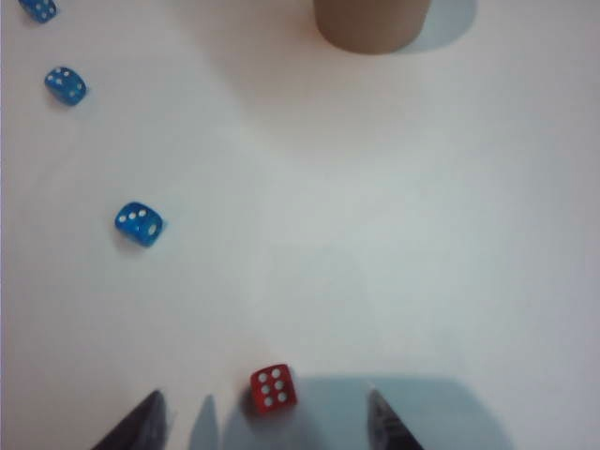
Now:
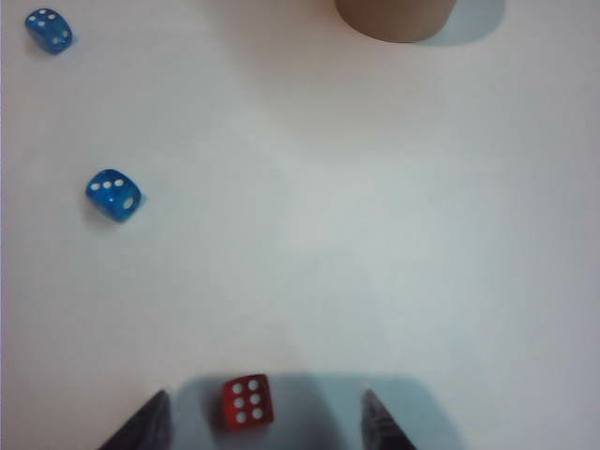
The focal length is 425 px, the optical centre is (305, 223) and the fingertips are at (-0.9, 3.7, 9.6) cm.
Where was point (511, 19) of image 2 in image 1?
[484, 17]
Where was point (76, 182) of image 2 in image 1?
[105, 216]
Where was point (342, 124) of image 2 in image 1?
[332, 134]
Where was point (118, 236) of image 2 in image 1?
[146, 259]
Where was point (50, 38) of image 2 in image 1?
[67, 92]
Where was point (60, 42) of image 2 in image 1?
[76, 94]
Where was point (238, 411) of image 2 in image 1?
[265, 396]
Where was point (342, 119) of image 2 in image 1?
[332, 130]
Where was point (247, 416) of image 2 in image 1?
[274, 400]
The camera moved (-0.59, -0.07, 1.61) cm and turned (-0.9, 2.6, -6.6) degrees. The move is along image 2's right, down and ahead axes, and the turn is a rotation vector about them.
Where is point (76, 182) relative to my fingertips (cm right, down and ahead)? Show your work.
In image 1: (105, 216)
Lens distortion: small
Without the rotation = (105, 216) rotated by (0.9, -2.6, 6.6) degrees = (83, 184)
Shift in x = 83 − 76 = 7 px, too small to triangulate
Depth by eye ≈ 14.2 cm
Right of the camera = (x − centre x) × depth / focal length = (76 − 305) × 14.2 / 425 = -7.7 cm
Down from the camera = (y − centre y) × depth / focal length = (182 − 223) × 14.2 / 425 = -1.4 cm
Offset = (right, down, depth) − fingertips = (-7.7, -1.4, 14.2) − (-0.9, 3.7, 9.6) = (-6.8, -5.1, 4.6) cm
Is that point where the fingertips would close? no
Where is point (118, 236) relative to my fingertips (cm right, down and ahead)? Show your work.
In image 1: (146, 259)
Lens distortion: small
Without the rotation = (146, 259) rotated by (0.9, -2.6, 6.6) degrees = (121, 233)
Shift in x = 121 − 118 = 3 px, too small to triangulate
Depth by eye ≈ 13.5 cm
Right of the camera = (x − centre x) × depth / focal length = (118 − 305) × 13.5 / 425 = -5.9 cm
Down from the camera = (y − centre y) × depth / focal length = (236 − 223) × 13.5 / 425 = 0.4 cm
Offset = (right, down, depth) − fingertips = (-5.9, 0.4, 13.5) − (-0.9, 3.7, 9.6) = (-5.0, -3.3, 3.9) cm
Is that point where the fingertips would close? no
